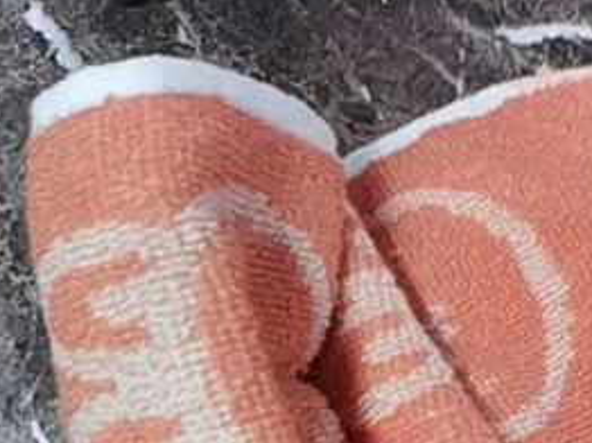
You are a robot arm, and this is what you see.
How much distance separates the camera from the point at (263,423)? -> That's 84 mm.
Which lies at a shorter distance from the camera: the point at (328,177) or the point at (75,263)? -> The point at (75,263) is closer to the camera.
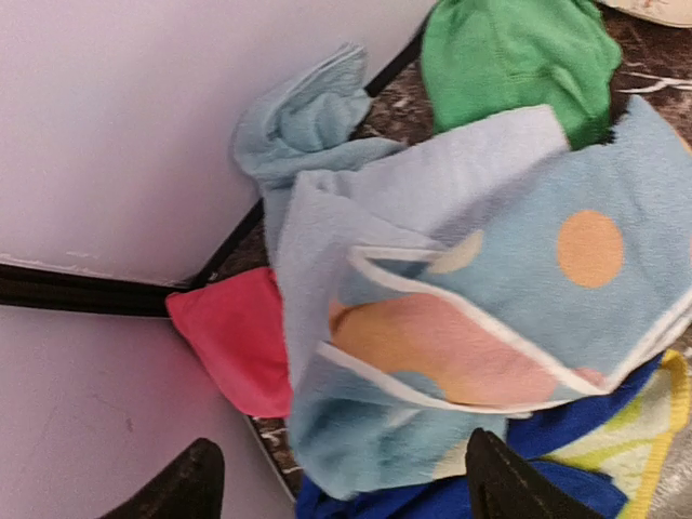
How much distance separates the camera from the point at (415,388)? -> That's 165 mm.
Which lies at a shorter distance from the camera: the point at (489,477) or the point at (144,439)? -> The point at (489,477) is closer to the camera.
